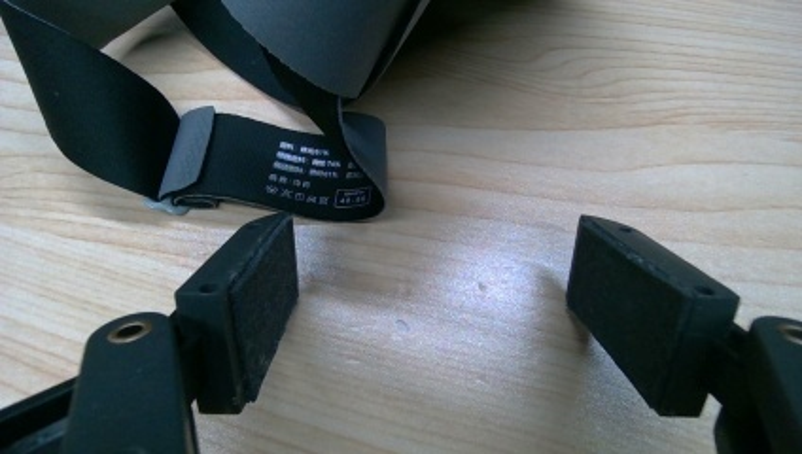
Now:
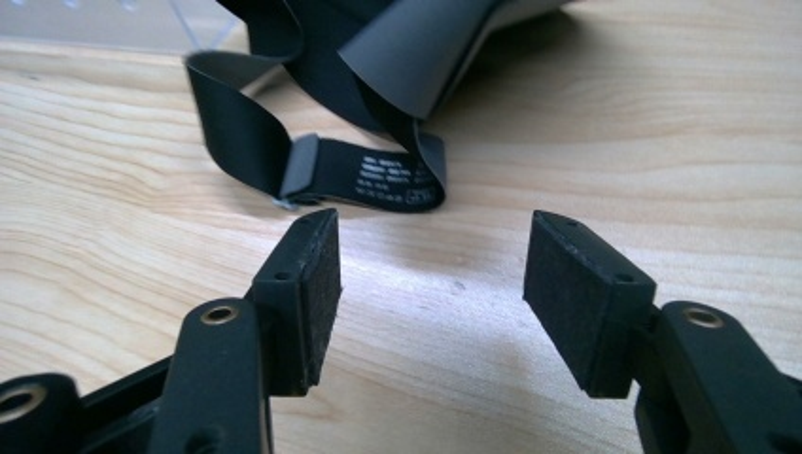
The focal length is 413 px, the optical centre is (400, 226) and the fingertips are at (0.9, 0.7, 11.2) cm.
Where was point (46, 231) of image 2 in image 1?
out of view
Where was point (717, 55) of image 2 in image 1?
[707, 30]
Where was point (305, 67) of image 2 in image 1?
[199, 12]
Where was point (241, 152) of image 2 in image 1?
[95, 132]
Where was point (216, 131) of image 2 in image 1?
[54, 99]
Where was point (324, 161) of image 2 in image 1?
[222, 148]
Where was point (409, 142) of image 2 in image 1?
[333, 128]
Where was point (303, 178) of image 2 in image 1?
[191, 171]
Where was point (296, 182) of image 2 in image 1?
[181, 176]
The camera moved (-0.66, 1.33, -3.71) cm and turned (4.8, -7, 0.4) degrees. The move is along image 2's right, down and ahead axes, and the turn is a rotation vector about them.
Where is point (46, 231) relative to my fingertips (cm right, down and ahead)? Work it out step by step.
Match in image 1: out of view, so can't triangulate
Estimated depth ≈ 16.8 cm
Right of the camera ≈ -14.6 cm
Down from the camera ≈ 0.2 cm
From the fingertips = (right, down, depth) - fingertips = (-14.6, 0.2, 16.8) - (0.9, 0.7, 11.2) = (-15.5, -0.5, 5.6) cm
Is that point where the fingertips would close? no
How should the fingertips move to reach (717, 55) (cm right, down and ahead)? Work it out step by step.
Match in image 1: (707, 30)
Lens distortion: small
Corrected for the turn = (707, 30) rotated by (-4.8, 7, -0.4) degrees = (778, 51)
Disparity in x = 778 - 717 = 61 px
Pixels from centre = 778 - 400 = 378 px
Depth = (focal length * move right - pixels from centre * move ahead) / disparity = (413 * (-0.66) - 378 * (-3.71)) / 61 = (-272.58 - (-1402.38)) / 61 = 1129.8 / 61 = 18.5 cm
Right of the camera ≈ 14.4 cm
Down from the camera ≈ -7.7 cm
From the fingertips = (right, down, depth) - fingertips = (14.4, -7.7, 18.5) - (0.9, 0.7, 11.2) = (13.5, -8.4, 7.3) cm
Is that point where the fingertips would close? no
